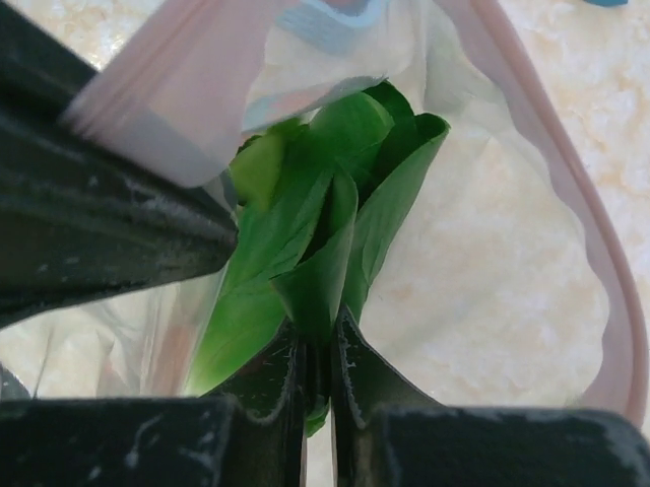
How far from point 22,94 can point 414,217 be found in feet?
1.126

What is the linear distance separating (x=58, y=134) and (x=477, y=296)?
378 mm

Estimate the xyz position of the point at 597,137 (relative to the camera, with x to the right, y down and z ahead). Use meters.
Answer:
(0.240, -0.093, 0.380)

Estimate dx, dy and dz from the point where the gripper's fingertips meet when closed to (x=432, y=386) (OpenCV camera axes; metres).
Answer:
(0.095, 0.104, 0.233)

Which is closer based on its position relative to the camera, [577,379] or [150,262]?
[150,262]

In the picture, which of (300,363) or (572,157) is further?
(572,157)

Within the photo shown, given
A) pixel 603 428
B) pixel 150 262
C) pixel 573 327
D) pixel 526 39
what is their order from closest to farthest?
1. pixel 603 428
2. pixel 150 262
3. pixel 526 39
4. pixel 573 327

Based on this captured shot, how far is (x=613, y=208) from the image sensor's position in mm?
387

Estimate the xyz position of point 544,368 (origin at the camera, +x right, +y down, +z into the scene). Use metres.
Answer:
(0.200, 0.114, 0.393)

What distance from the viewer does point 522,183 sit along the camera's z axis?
1.231ft

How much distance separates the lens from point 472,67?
0.372 meters

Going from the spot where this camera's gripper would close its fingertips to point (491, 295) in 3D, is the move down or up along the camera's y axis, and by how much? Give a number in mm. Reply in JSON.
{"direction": "down", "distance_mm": 24}

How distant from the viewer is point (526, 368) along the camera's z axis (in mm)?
391

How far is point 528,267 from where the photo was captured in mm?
383

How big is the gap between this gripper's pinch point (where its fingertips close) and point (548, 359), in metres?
0.329

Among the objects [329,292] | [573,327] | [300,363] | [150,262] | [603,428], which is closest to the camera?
[603,428]

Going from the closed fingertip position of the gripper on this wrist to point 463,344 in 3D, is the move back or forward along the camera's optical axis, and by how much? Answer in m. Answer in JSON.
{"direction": "forward", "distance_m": 0.233}

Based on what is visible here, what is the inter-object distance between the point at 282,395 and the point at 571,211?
0.388 m

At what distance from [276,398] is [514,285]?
35.7 cm

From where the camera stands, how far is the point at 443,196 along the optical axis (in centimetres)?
36.8

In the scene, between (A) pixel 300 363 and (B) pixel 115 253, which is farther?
(A) pixel 300 363

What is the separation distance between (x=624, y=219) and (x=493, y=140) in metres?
0.145

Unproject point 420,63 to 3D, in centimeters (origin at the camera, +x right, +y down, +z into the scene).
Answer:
(7.9, -14.8, 36.0)

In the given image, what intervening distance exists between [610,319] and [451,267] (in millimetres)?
167

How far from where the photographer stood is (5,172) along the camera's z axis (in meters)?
0.035

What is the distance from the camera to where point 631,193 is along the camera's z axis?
0.388m

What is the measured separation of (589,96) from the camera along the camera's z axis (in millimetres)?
376
